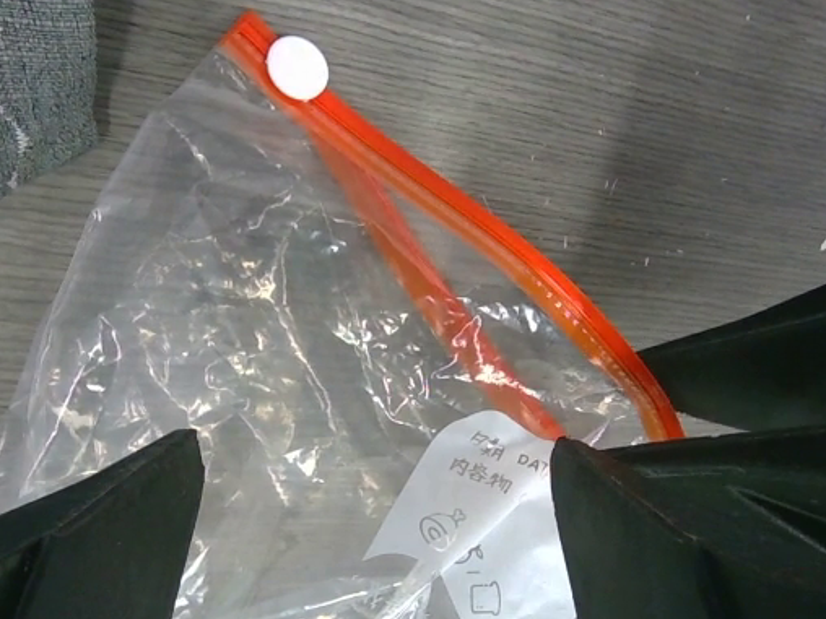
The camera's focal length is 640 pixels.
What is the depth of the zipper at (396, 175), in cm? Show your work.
Physical size: about 16.3 cm
Endpoints: (229, 33), (675, 412)
Size in pixels = sqrt((675 - 229)^2 + (412 - 33)^2) = 585 px
Distance from the camera = focal length * physical size / size in pixels = 640 * 16.3 / 585 = 17.8 cm
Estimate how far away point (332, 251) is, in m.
0.19
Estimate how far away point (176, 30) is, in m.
0.16
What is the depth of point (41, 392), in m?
0.19
